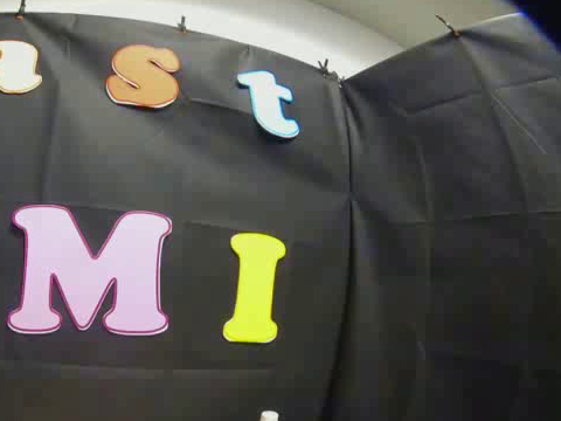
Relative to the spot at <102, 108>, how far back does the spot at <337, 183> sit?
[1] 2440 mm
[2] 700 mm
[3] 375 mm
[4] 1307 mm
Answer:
3
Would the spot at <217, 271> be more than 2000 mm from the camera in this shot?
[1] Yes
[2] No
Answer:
2
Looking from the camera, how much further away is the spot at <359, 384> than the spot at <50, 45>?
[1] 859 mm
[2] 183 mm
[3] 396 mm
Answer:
2
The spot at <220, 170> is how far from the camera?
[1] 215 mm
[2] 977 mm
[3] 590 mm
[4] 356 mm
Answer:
2
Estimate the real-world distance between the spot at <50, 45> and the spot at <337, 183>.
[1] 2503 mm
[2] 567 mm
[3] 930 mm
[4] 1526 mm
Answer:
3
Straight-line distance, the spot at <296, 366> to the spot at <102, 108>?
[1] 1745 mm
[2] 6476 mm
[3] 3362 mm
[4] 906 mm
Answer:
4
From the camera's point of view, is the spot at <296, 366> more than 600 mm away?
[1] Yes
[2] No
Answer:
1
